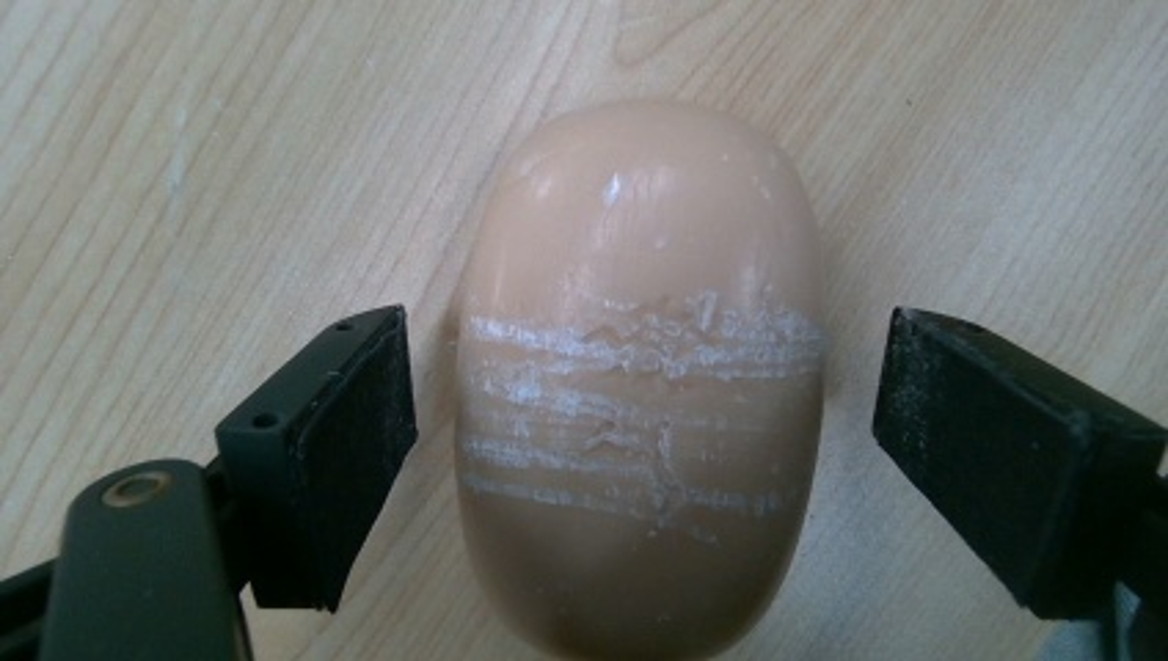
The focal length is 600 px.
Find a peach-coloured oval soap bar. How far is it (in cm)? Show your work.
Position in the image: (643, 337)
Opposite edges: (458, 380), (819, 380)
Apparent size = 819 − 458 = 361 px
True size ≈ 4.8 cm
Distance from the camera = focal length × true size / apparent size = 600 × 4.8 / 361 = 8.0 cm
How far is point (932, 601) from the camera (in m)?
0.116
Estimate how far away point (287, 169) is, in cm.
11.1
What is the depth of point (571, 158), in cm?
8.0
